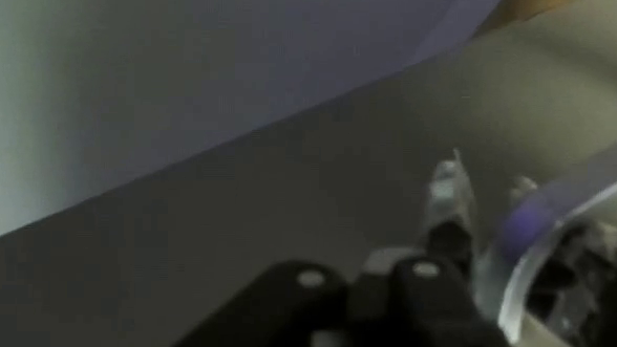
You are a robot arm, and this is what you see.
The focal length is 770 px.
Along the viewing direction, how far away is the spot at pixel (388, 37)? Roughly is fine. 44cm
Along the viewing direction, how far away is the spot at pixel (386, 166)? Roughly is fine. 21cm
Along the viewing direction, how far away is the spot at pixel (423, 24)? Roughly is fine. 43cm
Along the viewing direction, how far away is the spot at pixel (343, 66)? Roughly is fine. 45cm
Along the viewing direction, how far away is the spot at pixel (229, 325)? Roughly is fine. 11cm
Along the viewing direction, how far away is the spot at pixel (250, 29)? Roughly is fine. 52cm
